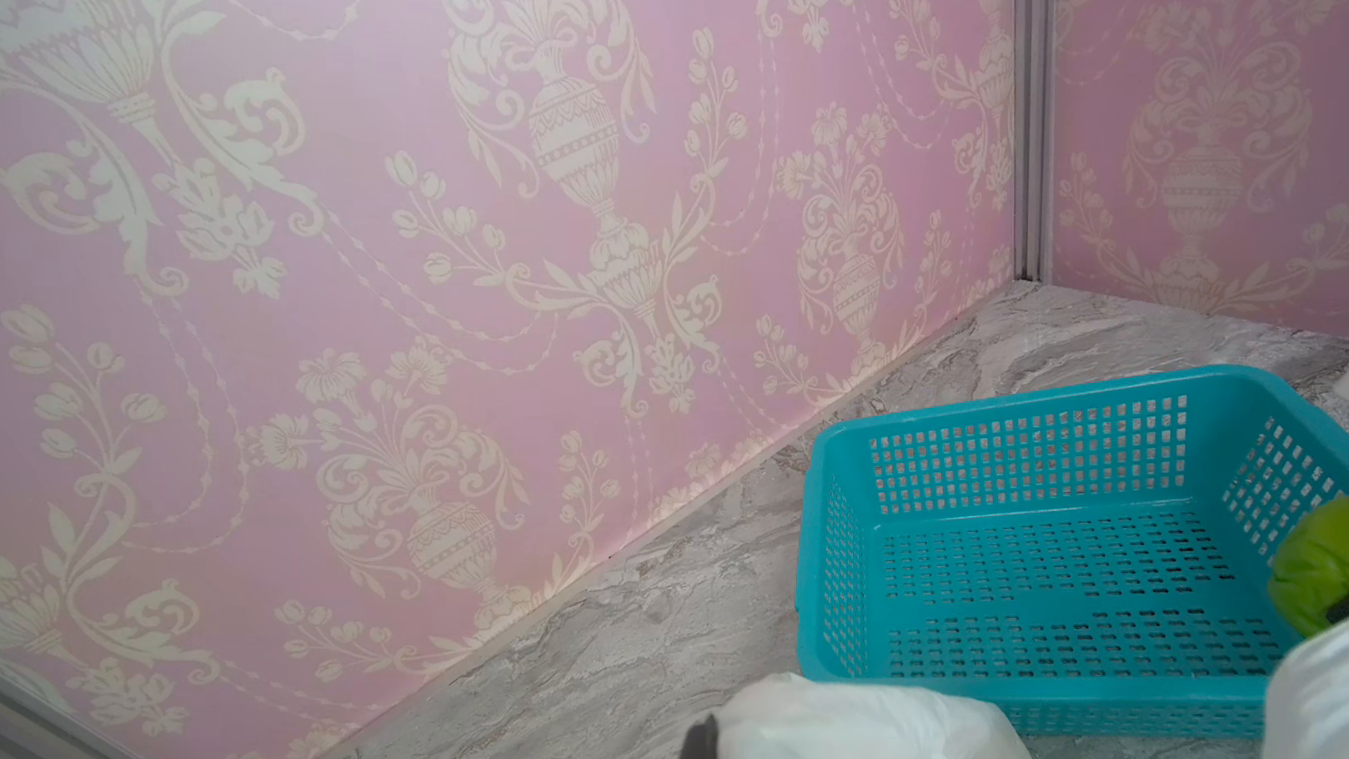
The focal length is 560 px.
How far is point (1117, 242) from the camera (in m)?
0.79
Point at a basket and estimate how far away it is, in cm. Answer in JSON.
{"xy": [1040, 541], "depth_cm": 51.1}
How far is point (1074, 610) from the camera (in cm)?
45.2
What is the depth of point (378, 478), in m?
0.54
